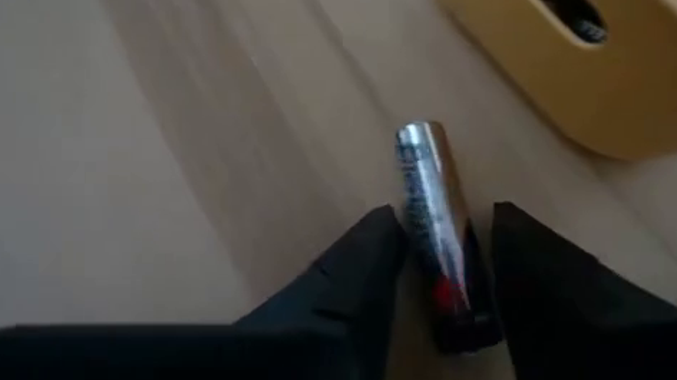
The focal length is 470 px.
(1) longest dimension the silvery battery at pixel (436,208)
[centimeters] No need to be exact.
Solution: 5 centimeters.
